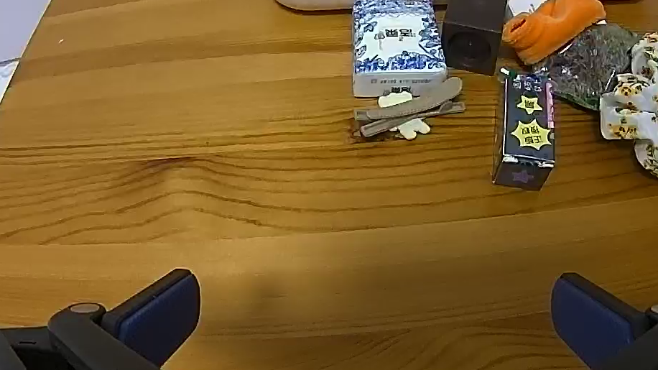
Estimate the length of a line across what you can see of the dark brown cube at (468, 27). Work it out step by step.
True size ~ 3.2 cm
Edges: (442, 21), (501, 36)
Apparent size = sqrt((501 - 442)**2 + (36 - 21)**2) = 61 px
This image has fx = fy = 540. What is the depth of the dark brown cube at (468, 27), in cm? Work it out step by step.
Distance from the camera = focal length * true size / apparent size = 540 * 3.2 / 61 = 28.3 cm
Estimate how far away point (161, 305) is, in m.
0.116
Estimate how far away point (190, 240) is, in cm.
23.0
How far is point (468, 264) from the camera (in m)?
0.223
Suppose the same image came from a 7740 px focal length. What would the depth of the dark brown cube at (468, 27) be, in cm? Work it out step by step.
Distance from the camera = focal length * true size / apparent size = 7740 * 3.2 / 61 = 406.0 cm
